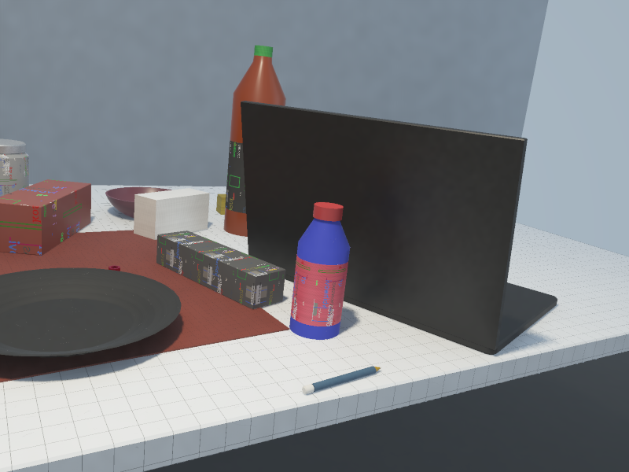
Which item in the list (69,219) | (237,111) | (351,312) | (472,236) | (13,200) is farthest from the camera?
(237,111)

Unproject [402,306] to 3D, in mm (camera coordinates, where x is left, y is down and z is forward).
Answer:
(-101, 81, 641)

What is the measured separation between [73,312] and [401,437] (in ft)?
4.728

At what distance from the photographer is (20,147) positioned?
881 millimetres

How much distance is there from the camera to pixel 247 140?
720 millimetres

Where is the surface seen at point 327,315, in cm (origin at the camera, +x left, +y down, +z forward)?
(-1.3, 8.2, 57.6)

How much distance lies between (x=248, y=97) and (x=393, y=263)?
41.3 centimetres

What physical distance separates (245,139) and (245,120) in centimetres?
2.4

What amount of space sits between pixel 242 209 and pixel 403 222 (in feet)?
1.302

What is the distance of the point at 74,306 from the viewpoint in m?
0.582

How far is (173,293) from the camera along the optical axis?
0.596 metres

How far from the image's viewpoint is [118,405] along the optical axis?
427 mm

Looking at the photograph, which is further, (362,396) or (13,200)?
(13,200)

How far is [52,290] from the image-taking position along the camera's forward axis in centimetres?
60.3

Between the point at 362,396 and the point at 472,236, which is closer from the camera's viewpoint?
the point at 362,396

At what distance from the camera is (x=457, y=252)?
0.575 m

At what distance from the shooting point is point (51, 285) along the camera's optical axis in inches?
23.95
